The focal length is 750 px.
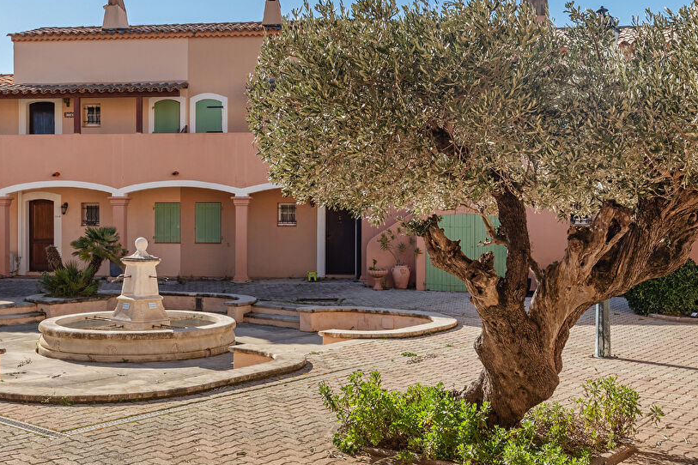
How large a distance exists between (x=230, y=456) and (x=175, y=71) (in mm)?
18643

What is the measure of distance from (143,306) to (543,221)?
457 inches

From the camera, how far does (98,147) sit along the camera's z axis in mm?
21017

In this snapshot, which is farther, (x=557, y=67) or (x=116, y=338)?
(x=116, y=338)

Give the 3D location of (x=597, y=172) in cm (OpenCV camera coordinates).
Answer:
(159, -39, 503)

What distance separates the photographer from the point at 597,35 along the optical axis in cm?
570

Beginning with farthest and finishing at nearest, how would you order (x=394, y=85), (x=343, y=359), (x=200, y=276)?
(x=200, y=276), (x=343, y=359), (x=394, y=85)

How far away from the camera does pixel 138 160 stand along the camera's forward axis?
21.1m

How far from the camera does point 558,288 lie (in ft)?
19.0

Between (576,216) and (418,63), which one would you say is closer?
(418,63)

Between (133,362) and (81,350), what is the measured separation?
82 cm

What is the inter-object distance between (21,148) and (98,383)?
564 inches

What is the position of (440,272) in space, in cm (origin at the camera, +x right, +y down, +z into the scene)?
(243, 108, 2065)

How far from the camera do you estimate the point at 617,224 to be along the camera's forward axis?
5523mm

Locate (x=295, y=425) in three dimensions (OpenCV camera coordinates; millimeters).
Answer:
(-506, 1787, 6906)

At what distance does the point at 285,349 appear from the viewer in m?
11.7

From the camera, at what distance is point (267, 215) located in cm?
2238

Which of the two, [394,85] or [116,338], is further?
[116,338]

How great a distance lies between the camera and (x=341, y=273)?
23.0 metres

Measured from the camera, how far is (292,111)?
5722 mm

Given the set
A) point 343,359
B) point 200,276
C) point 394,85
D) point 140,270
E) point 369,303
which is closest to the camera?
point 394,85

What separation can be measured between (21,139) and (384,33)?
1826 centimetres

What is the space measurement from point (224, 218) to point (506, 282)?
1711 centimetres
